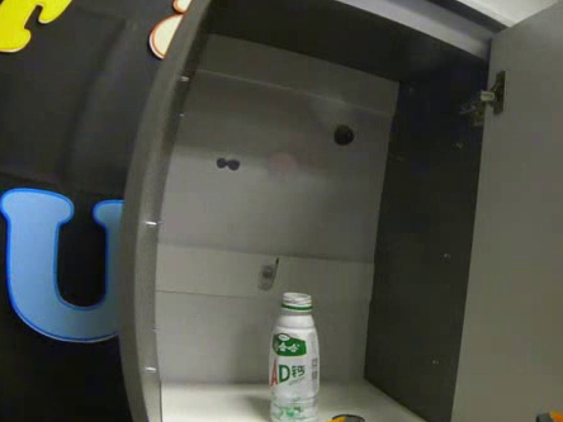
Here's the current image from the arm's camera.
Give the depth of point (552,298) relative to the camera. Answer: 29.6 centimetres
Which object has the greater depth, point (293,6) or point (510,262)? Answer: Point (293,6)
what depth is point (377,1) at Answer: 41.0 centimetres
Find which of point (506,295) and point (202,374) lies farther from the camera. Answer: Point (202,374)
